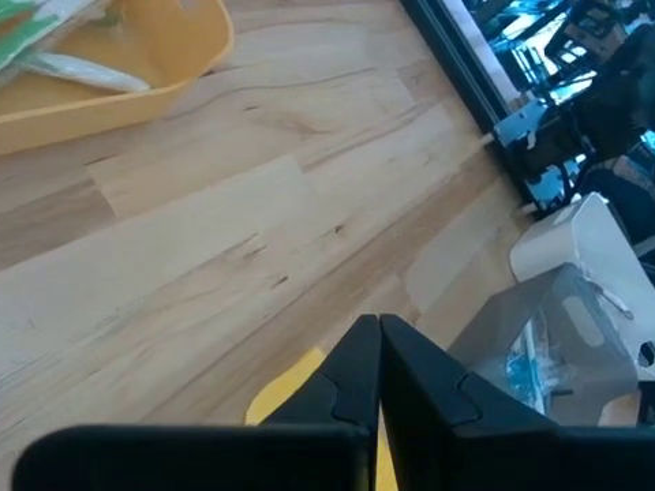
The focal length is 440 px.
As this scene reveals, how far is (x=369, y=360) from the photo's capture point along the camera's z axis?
0.078 m

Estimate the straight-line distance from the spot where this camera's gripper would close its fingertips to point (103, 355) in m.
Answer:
0.184

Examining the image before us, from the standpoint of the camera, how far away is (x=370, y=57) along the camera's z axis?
48.7 cm

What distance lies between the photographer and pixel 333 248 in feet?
1.158

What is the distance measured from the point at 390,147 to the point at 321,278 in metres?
0.182

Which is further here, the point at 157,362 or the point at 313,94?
the point at 313,94

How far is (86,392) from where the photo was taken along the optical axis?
22.2 cm

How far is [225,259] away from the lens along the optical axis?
29.4 cm

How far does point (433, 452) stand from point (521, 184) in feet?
1.871

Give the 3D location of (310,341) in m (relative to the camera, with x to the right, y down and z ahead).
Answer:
(-0.012, 0.067, 0.308)

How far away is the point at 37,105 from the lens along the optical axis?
251mm

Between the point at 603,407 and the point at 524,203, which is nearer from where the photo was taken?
the point at 603,407

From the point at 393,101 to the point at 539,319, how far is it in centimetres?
27.2

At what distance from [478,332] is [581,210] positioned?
238mm

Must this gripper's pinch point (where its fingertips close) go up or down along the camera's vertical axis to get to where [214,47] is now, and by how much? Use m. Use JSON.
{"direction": "up", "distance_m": 0.138}

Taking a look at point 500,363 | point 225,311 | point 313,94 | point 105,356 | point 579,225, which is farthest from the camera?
point 579,225

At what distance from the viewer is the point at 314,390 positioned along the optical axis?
6.7 centimetres

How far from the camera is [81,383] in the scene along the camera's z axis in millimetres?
222

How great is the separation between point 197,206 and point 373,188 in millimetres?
173

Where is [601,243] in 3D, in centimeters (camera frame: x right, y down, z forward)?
(33.3, -0.2, 52.2)

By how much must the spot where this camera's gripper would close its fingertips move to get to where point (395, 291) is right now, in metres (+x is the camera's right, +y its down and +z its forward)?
(0.044, 0.019, 0.267)

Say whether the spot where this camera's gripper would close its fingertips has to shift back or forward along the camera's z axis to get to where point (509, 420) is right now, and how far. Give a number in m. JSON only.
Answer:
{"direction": "back", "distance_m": 0.052}

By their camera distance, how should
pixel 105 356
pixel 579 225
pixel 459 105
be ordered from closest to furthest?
pixel 105 356 < pixel 579 225 < pixel 459 105

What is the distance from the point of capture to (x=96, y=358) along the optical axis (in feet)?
0.755

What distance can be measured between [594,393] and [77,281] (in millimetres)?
462

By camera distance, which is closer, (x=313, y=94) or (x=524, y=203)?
(x=313, y=94)

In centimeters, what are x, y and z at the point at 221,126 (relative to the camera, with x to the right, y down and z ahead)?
(-7.8, -8.9, 33.2)
